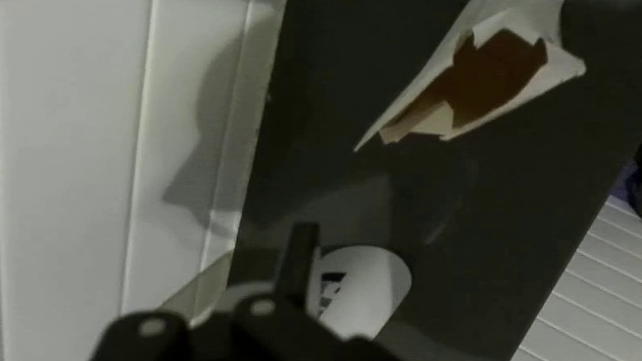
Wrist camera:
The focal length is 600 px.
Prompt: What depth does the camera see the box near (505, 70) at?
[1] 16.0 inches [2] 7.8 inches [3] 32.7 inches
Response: 2

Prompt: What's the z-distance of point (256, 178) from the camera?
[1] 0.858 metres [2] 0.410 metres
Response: 2

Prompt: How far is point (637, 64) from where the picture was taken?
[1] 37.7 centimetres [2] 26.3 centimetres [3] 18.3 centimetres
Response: 2

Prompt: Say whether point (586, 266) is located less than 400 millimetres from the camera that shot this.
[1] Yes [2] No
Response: 2

